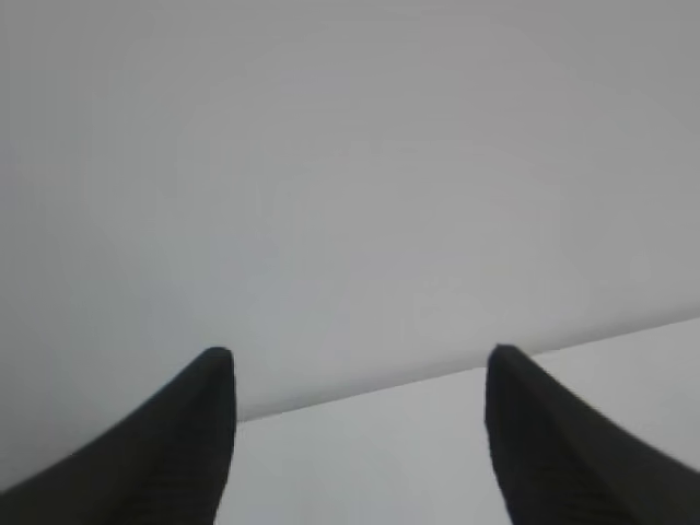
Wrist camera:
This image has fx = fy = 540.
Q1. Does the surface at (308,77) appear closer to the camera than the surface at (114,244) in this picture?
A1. yes

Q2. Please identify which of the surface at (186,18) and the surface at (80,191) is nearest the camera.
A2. the surface at (186,18)

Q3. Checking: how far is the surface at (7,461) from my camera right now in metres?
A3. 0.603 meters

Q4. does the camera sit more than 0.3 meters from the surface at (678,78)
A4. yes

